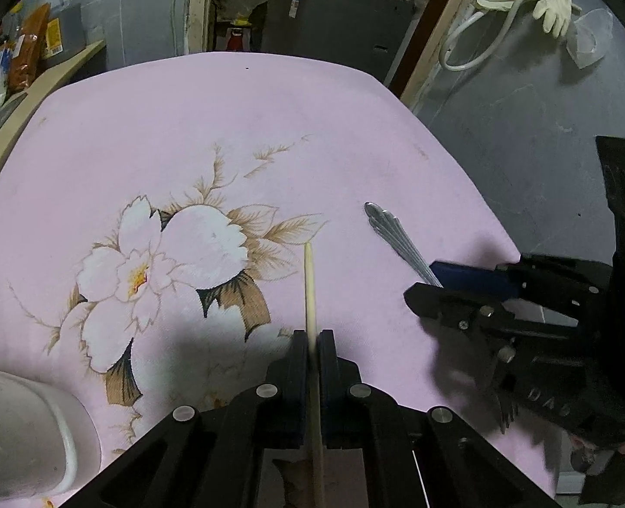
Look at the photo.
- chopstick in view: yes
- sensor-to-spot at pixel column 365, row 294 distance: 13.9 cm
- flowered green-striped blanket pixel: not found
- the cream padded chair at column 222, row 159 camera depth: not in frame
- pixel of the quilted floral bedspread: quilted floral bedspread not found
